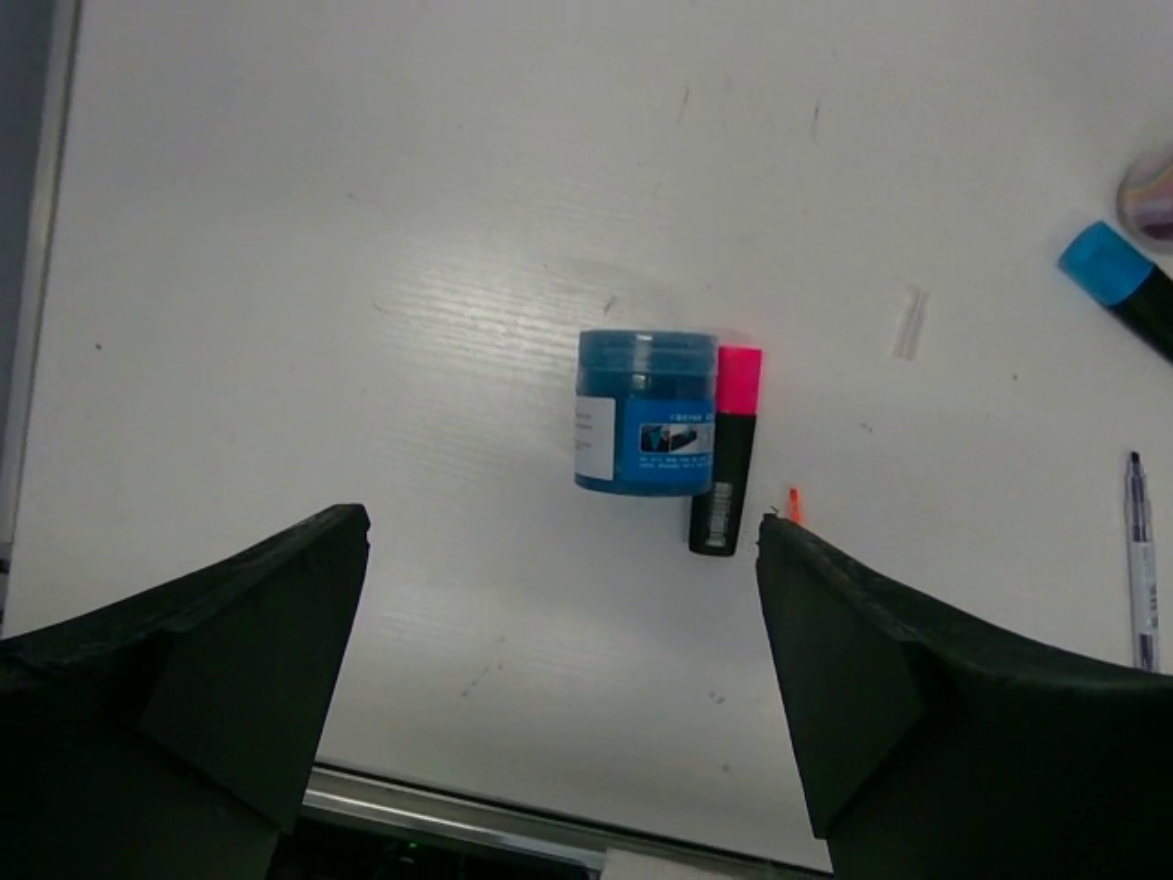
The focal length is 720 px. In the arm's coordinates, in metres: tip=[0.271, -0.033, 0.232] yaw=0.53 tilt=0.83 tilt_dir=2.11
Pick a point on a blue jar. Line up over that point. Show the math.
Blue jar: pixel (646, 385)
Where the gripper would land: (578, 462)
Offset right in the picture ≈ 0.029 m
Offset up in the picture ≈ 0.033 m
Picture right, in the arm's axes = (cos(yaw), sin(yaw)) = (cos(0.53), sin(0.53)) = (0.863, 0.506)
Picture up, in the arm's axes = (-sin(yaw), cos(yaw)) = (-0.506, 0.863)
Move = offset right × picture right + offset up × picture up = 0.029 × (0.863, 0.506) + 0.033 × (-0.506, 0.863) = (0.008, 0.043) m
Goal = tip + move = (0.271, -0.033) + (0.008, 0.043) = (0.279, 0.010) m
Distance to move = √(0.008² + 0.043²) = 0.044 m
Lined up to begin with (within 0.02 m)? 0.044 ≥ 0.02, so no
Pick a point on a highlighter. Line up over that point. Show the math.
Highlighter: pixel (715, 523)
Where the gripper would land: (578, 462)
Offset right in the picture ≈ 0.067 m
Offset up in the picture ≈ -0.034 m
Picture right, in the arm's axes = (cos(yaw), sin(yaw)) = (cos(0.53), sin(0.53)) = (0.863, 0.506)
Picture up, in the arm's axes = (-sin(yaw), cos(yaw)) = (-0.506, 0.863)
Move = offset right × picture right + offset up × picture up = 0.067 × (0.863, 0.506) + (-0.034) × (-0.506, 0.863) = (0.075, 0.005) m
Goal = tip + move = (0.271, -0.033) + (0.075, 0.005) = (0.346, -0.028) m
Distance to move = √(0.075² + 0.005²) = 0.075 m
Lined up to begin with (within 0.02 m)? 0.075 ≥ 0.02, so no
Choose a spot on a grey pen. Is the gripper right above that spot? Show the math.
Grey pen: pixel (1139, 512)
Where the gripper would land: (578, 462)
Offset right in the picture ≈ 0.283 m
Offset up in the picture ≈ -0.027 m
Picture right, in the arm's axes = (cos(yaw), sin(yaw)) = (cos(0.53), sin(0.53)) = (0.863, 0.506)
Picture up, in the arm's axes = (-sin(yaw), cos(yaw)) = (-0.506, 0.863)
Move = offset right × picture right + offset up × picture up = 0.283 × (0.863, 0.506) + (-0.027) × (-0.506, 0.863) = (0.258, 0.120) m
Goal = tip + move = (0.271, -0.033) + (0.258, 0.120) = (0.529, 0.087) m
Distance to move = √(0.258² + 0.120²) = 0.285 m
Lined up (within 0.02 m)? 0.285 ≥ 0.02, so no
